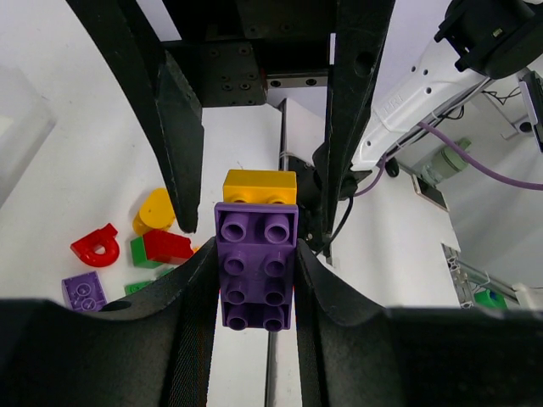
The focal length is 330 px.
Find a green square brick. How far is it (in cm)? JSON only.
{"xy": [140, 260], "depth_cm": 37.3}
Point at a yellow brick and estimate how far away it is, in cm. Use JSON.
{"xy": [246, 186], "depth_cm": 14.0}
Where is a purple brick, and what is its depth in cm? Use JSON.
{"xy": [81, 290], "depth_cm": 33.0}
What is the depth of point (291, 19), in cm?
13.7
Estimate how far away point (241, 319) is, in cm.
14.7
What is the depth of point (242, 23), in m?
0.141
